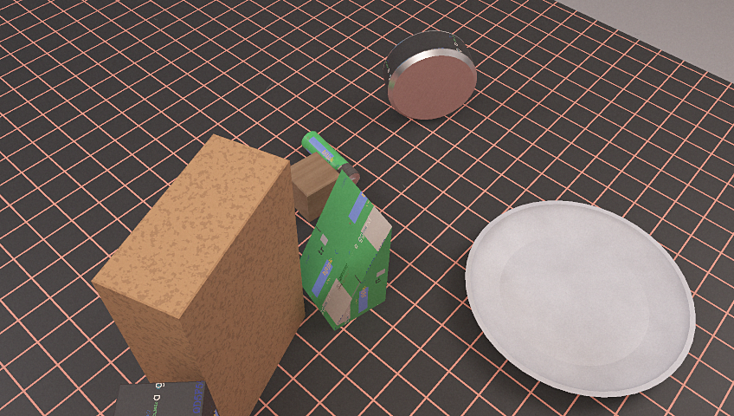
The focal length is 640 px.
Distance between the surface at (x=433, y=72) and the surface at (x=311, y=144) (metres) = 0.128
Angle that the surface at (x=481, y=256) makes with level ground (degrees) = 31
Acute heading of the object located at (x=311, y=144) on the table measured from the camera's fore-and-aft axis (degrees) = 41
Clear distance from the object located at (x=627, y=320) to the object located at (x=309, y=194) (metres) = 0.120
